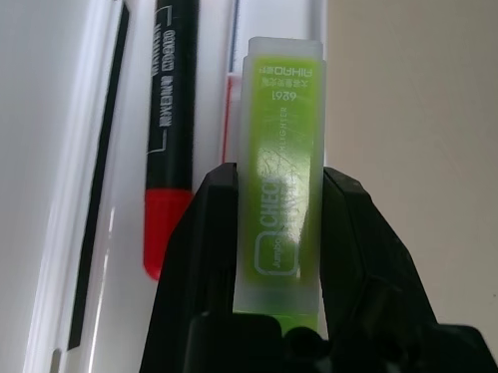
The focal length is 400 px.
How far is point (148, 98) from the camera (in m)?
0.165
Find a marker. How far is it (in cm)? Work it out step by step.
Pixel: (170, 153)
Edges: (149, 124), (192, 125)
Span in the image = sqrt((192 - 149)^2 + (125 - 124)^2) = 43 px
Real span ≈ 1.6 cm
Distance = focal length * real span / span in the image = 400 * 1.6 / 43 = 14.9 cm
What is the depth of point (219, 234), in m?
0.086
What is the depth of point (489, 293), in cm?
14.1
